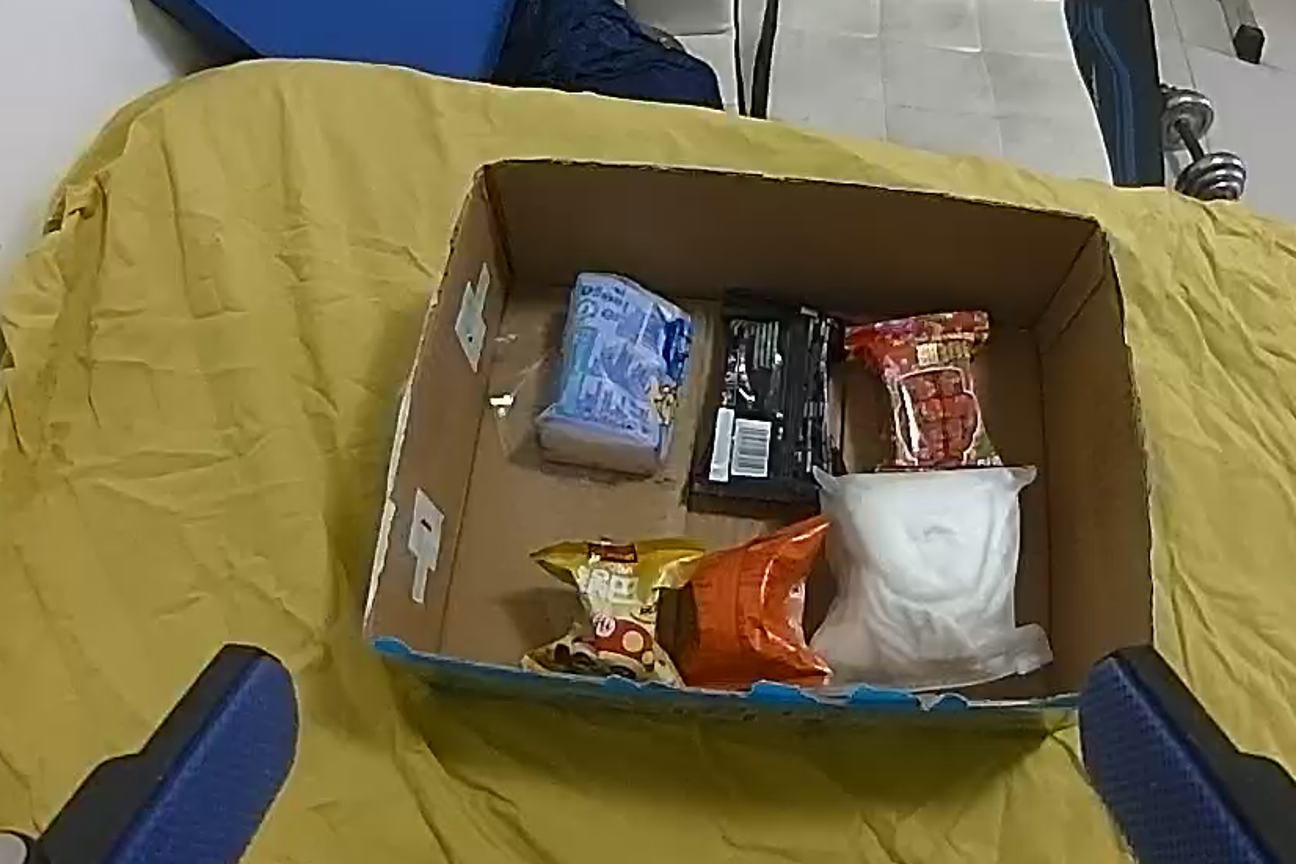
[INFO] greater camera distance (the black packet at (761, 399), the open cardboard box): The black packet.
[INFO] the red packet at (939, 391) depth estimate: 49.7 cm.
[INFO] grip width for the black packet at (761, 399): 6.2 cm.
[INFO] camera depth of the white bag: 42.3 cm.
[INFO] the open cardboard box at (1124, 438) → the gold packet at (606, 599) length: 25.3 cm.
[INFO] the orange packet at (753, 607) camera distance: 42.2 cm.
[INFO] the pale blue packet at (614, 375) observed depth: 49.0 cm.
